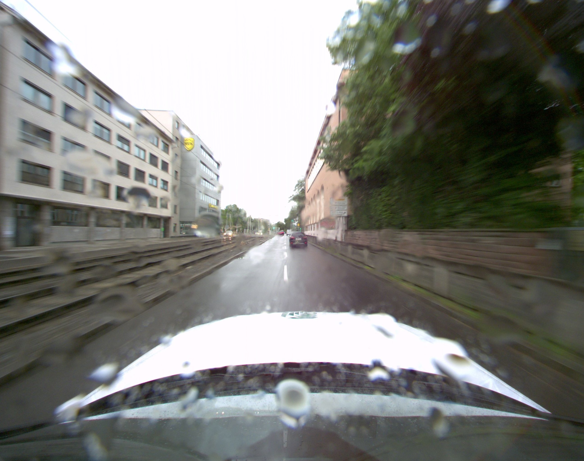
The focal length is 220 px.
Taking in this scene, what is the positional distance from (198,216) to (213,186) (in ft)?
38.3

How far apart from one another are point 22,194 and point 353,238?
82.2 ft

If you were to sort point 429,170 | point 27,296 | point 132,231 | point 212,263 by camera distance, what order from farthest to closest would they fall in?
point 132,231, point 212,263, point 429,170, point 27,296

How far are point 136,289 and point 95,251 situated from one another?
1763 centimetres

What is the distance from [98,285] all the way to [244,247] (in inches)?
589

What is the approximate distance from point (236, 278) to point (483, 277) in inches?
238

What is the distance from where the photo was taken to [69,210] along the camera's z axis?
20.0 meters

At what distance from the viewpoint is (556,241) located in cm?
485

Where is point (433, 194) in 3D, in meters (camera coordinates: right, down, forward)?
(5.28, -1.30, 8.38)

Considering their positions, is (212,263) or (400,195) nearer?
(212,263)

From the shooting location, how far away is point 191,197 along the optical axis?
40674 mm

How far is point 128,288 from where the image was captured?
5.69m

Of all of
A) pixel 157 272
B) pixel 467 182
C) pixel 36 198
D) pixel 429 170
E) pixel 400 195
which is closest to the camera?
pixel 467 182

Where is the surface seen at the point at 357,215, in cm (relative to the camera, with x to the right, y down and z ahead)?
(471, -100, 1669)

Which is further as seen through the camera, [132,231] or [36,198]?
[132,231]

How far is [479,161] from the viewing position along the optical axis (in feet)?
21.5

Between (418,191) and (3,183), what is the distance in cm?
2625

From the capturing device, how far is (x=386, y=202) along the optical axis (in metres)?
11.7

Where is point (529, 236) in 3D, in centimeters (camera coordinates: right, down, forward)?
(502, 16, 470)

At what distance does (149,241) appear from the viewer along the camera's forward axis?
30257 millimetres

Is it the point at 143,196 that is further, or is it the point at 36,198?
the point at 143,196

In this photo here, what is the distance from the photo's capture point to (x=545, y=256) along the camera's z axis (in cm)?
460

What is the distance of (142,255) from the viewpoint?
1359cm
